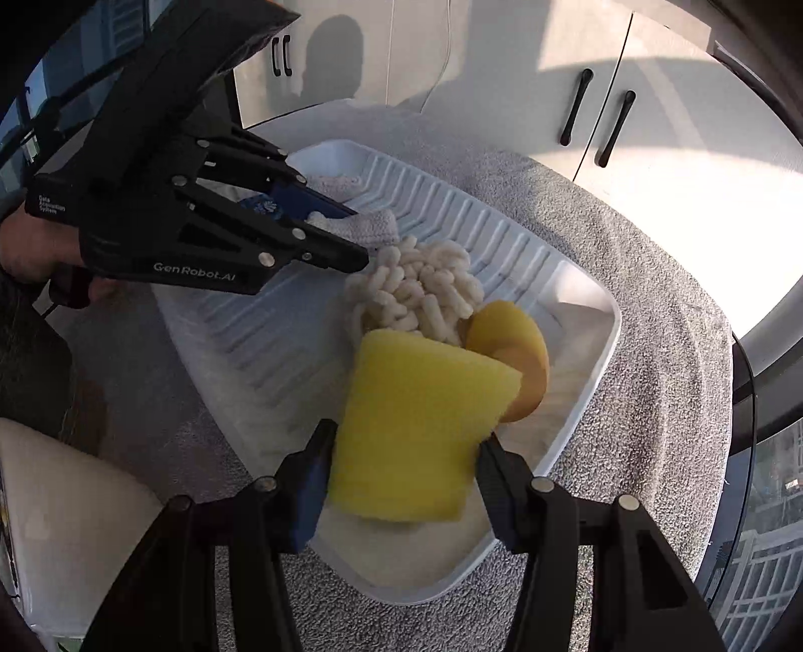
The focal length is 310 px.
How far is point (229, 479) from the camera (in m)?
0.119
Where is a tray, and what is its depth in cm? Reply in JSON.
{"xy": [269, 358], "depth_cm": 15.1}
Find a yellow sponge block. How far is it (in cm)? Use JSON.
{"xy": [425, 401], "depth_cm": 9.6}
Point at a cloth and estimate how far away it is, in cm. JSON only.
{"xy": [653, 431], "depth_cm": 13.9}
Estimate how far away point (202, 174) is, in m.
0.120
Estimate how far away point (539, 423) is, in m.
0.122
